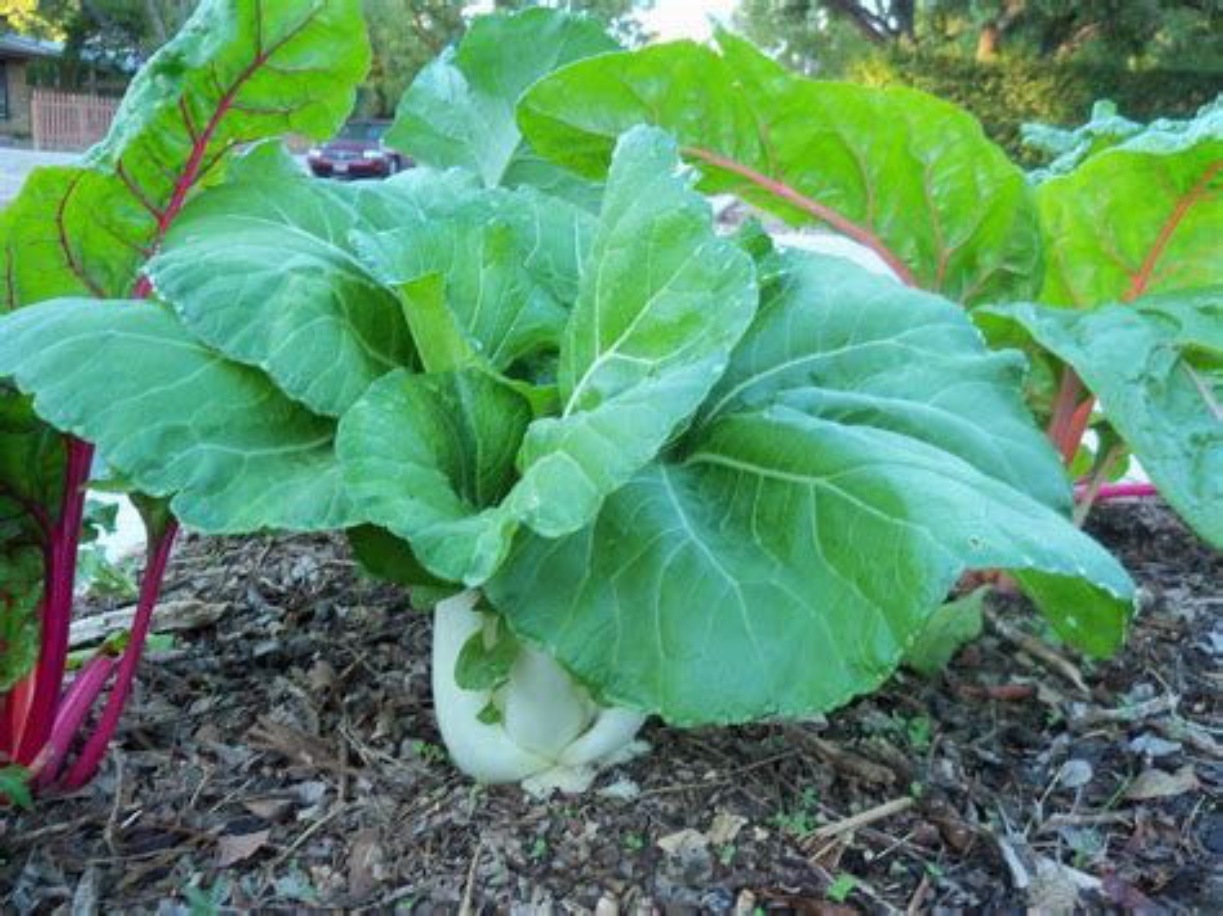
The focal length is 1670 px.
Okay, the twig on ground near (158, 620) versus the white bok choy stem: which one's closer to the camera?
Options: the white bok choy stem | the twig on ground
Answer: the white bok choy stem
